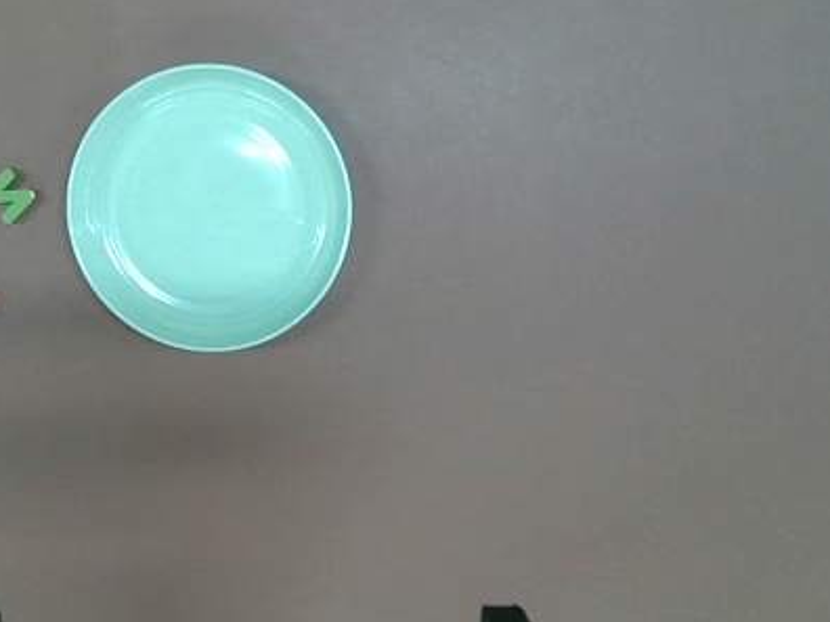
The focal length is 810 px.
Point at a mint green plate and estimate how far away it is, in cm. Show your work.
Position in the image: (212, 208)
Endpoints: (191, 351), (227, 66)
Span in pixels = √((227 − 191)² + (351 − 66)²) = 287 px
Physical span ≈ 19.9 cm
Distance = focal length × physical span / span in pixels = 810 × 19.9 / 287 = 56.2 cm
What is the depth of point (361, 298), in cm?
59.6
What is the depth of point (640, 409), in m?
0.606
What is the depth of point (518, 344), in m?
0.599
